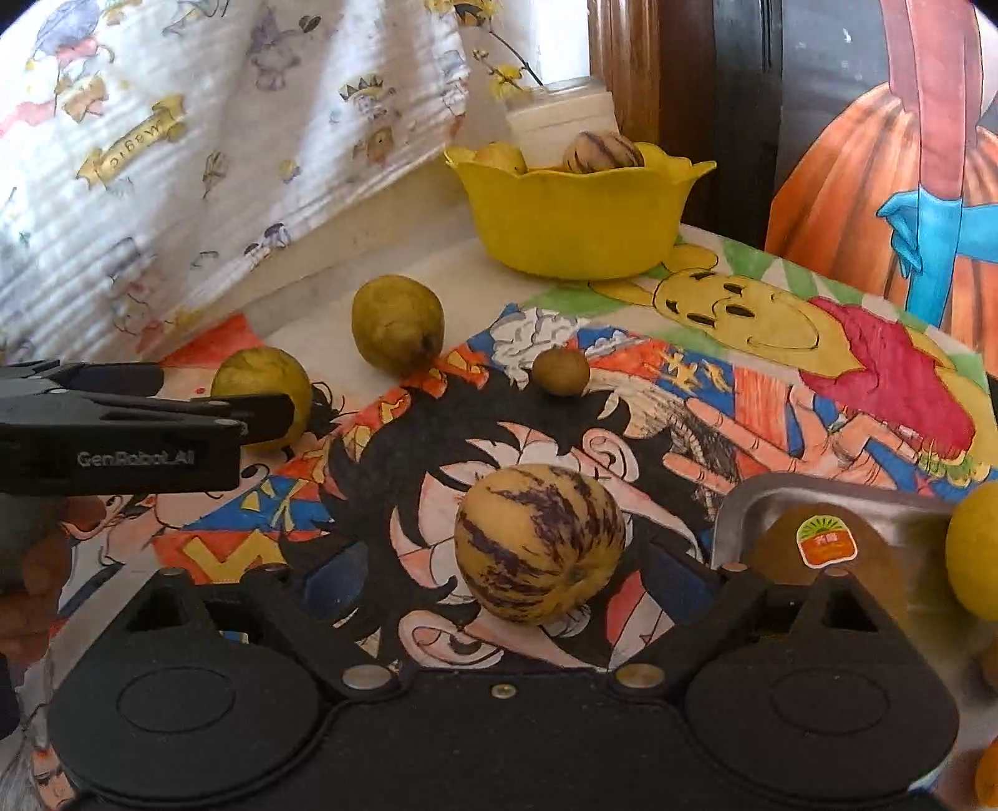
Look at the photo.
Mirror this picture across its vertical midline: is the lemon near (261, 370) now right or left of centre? right
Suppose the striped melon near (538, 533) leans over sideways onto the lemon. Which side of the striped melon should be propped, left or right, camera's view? left
